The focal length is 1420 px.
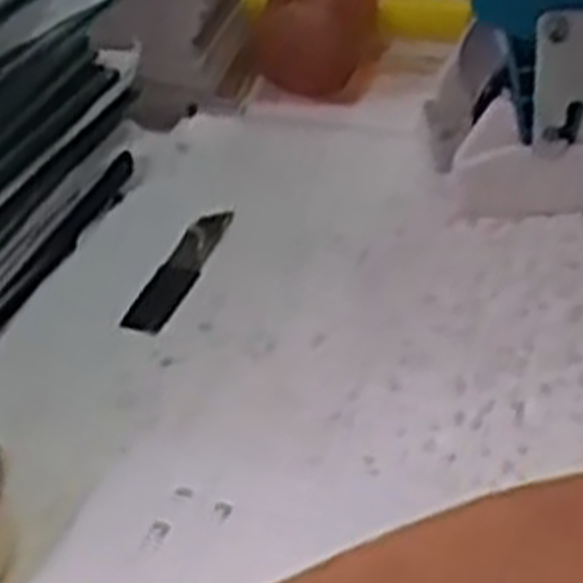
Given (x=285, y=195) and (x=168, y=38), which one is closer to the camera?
(x=285, y=195)

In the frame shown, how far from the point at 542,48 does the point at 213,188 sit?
19.6 cm

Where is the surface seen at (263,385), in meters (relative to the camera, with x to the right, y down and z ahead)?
(-0.012, 0.040, 0.604)

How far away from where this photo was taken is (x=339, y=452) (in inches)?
22.23

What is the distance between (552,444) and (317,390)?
4.01 inches

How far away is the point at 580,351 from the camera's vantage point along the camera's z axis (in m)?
0.613

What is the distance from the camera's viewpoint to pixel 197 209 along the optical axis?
74.4 cm

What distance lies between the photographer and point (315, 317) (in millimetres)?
648

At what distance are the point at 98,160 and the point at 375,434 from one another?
253 mm

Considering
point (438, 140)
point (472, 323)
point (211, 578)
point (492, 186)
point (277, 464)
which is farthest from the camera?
point (438, 140)

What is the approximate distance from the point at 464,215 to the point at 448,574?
444 mm

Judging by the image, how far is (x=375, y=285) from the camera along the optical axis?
2.198ft

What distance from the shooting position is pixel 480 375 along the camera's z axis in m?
0.602

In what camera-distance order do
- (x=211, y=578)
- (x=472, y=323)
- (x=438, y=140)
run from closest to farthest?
(x=211, y=578) < (x=472, y=323) < (x=438, y=140)

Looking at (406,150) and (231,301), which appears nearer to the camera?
(231,301)

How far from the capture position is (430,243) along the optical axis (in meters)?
0.695

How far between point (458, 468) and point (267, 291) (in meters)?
0.155

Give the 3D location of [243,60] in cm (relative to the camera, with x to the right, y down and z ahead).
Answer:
(-2.9, -14.0, 85.7)

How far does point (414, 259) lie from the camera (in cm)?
68.5

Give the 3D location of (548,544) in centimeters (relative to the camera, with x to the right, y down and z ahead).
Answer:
(5.0, 5.0, 28.6)

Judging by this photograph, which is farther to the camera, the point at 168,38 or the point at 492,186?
the point at 168,38

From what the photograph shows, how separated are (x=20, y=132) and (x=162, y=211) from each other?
87 mm

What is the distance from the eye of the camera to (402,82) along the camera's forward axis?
33.85 inches
